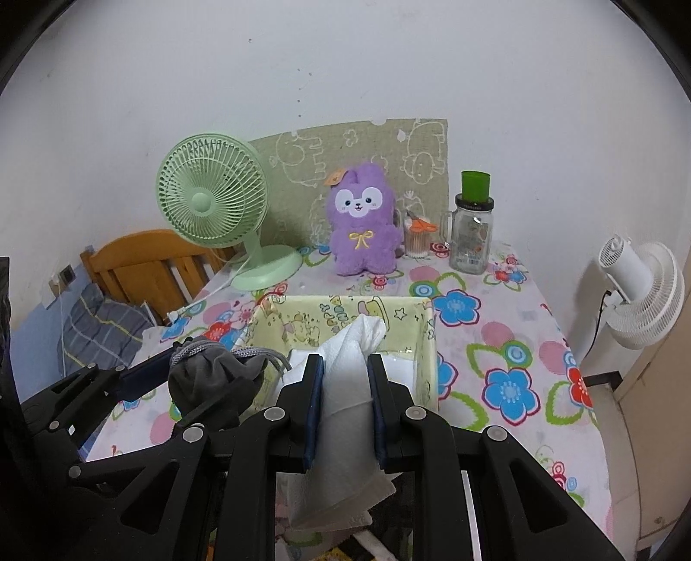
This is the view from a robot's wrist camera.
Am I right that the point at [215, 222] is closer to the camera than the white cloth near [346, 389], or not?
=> nope
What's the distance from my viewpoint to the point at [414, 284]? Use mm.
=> 463 millimetres
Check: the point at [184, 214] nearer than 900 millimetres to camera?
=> yep
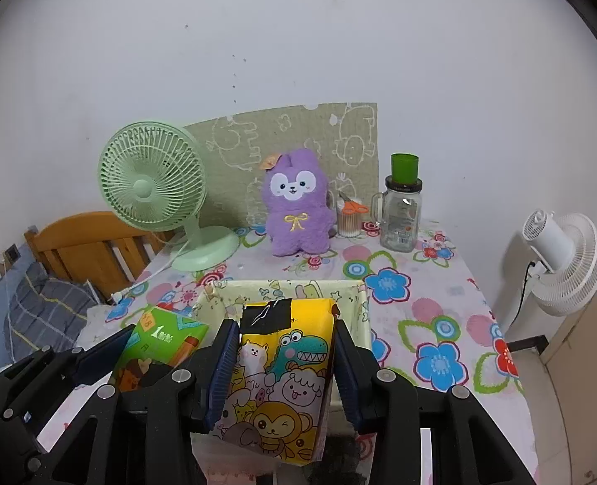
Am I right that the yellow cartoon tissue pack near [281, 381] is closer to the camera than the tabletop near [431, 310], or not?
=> yep
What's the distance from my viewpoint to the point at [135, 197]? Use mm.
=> 370 millimetres
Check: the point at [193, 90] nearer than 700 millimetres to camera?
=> yep
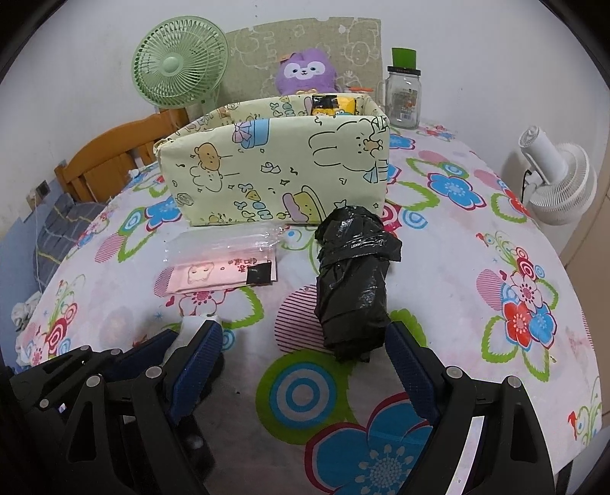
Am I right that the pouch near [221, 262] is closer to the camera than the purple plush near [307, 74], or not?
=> yep
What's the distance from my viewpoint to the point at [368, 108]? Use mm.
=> 185 millimetres
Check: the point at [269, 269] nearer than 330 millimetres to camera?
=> yep
